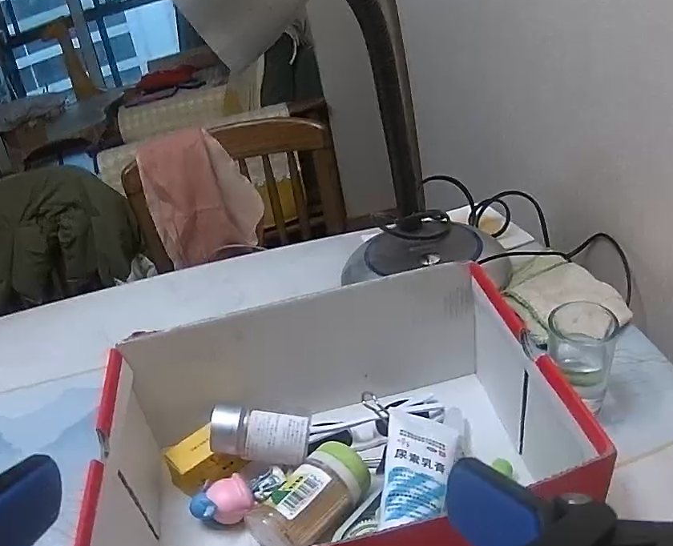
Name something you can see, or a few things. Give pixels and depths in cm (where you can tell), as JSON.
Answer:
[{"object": "small glass", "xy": [582, 350]}, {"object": "silver-capped bottle", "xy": [262, 426], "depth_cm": 39.8}, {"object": "white tube", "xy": [418, 470], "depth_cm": 35.9}, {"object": "toothpick jar", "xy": [310, 502], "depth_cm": 35.8}, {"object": "cloth", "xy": [566, 278], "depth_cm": 59.0}, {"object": "pink toy", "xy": [226, 498], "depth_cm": 38.2}]

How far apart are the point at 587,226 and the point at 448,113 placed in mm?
437

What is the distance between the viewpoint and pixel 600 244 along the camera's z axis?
0.660 m

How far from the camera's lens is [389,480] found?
349 mm

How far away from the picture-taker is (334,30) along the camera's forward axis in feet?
6.829

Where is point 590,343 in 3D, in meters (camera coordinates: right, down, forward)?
(0.178, 0.046, 0.391)

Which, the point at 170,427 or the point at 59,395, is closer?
the point at 170,427

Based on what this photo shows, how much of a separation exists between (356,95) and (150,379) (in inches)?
76.59

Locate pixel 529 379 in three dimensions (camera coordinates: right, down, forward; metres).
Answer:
(0.125, 0.066, 0.368)

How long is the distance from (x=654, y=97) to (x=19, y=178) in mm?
1376

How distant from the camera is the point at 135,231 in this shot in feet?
4.472

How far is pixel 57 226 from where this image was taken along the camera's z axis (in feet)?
4.416

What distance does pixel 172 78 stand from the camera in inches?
137.25

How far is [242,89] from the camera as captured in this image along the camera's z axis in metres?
2.426

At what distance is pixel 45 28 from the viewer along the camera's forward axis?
4399 millimetres

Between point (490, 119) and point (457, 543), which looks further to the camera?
point (490, 119)

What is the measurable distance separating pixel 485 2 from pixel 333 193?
617mm

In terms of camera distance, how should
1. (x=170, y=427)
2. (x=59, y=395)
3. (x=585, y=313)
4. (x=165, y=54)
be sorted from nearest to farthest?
(x=585, y=313), (x=170, y=427), (x=59, y=395), (x=165, y=54)
